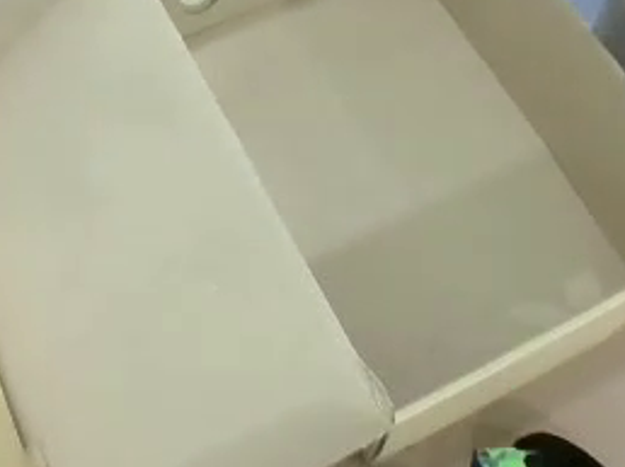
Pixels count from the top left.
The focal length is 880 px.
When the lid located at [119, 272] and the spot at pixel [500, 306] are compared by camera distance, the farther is the spot at pixel [500, 306].
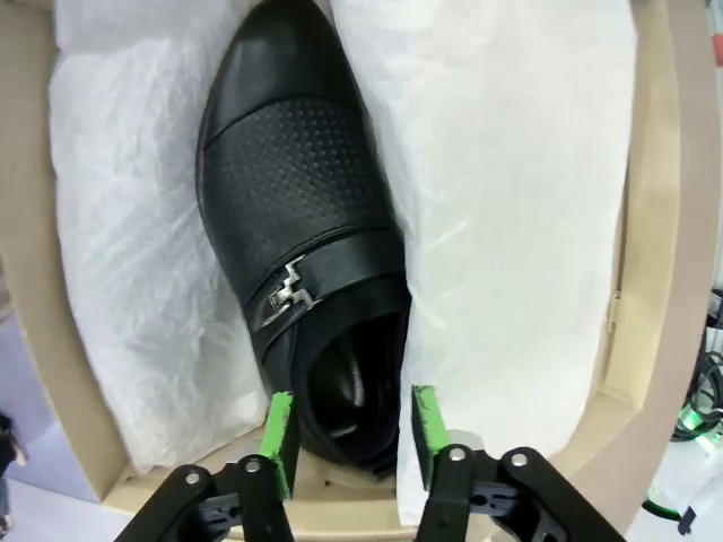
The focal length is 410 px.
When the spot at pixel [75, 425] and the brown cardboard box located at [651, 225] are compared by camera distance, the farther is the brown cardboard box located at [651, 225].
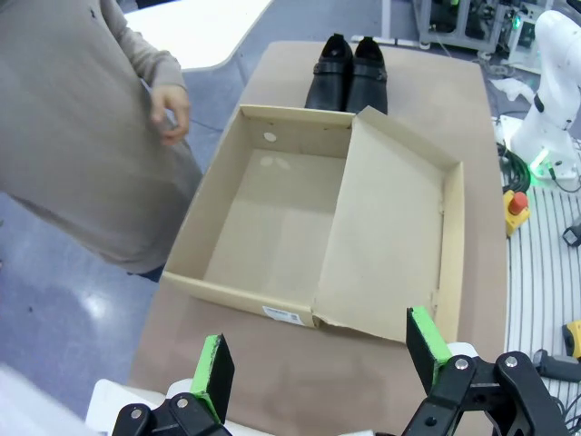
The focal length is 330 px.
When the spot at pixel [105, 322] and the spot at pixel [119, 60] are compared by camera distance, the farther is the spot at pixel [105, 322].
